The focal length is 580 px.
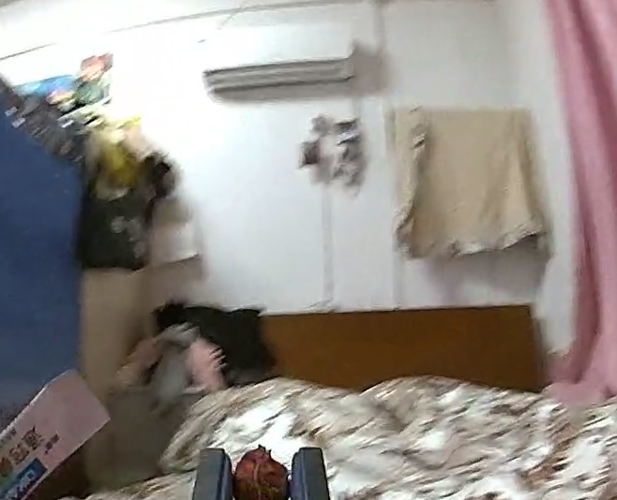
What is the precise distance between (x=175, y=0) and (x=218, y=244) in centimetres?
158.9

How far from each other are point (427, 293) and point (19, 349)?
187.6 cm

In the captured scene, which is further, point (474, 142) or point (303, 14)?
point (303, 14)

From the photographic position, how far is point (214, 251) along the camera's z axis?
2872mm

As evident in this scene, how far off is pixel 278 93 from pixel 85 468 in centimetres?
210.2

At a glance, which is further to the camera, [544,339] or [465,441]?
[544,339]

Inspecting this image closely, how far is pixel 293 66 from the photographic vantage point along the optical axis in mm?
2895

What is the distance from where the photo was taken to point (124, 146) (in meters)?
2.530

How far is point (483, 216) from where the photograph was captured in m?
2.676

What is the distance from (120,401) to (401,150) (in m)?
1.746

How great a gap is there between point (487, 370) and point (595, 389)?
3.235 ft

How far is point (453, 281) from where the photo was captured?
273.7 cm

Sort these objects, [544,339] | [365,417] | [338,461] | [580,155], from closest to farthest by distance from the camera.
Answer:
[338,461]
[365,417]
[580,155]
[544,339]

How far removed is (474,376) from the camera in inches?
99.87

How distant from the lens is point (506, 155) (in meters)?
2.724

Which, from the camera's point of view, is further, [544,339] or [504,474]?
[544,339]

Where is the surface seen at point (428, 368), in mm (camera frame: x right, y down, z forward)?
(554, 532, 2567)

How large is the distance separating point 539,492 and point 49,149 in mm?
1865

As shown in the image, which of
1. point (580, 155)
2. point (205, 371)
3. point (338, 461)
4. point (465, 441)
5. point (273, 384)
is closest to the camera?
point (338, 461)

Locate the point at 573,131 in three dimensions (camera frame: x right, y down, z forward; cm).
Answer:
(92.0, -43.1, 182.7)

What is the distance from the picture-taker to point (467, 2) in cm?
307.1

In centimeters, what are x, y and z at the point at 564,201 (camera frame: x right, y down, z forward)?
(114.1, -23.9, 238.4)

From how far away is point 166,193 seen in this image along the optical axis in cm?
293.9
